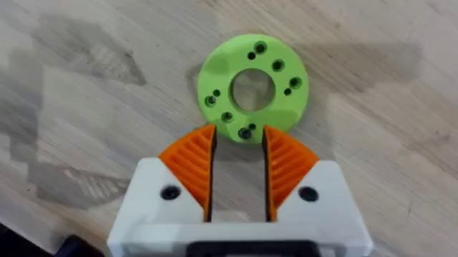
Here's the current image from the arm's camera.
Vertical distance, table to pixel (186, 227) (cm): 15.0
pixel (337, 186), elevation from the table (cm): 12.1
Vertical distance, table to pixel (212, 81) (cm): 1.9
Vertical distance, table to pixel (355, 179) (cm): 0.0
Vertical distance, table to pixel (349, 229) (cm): 14.5
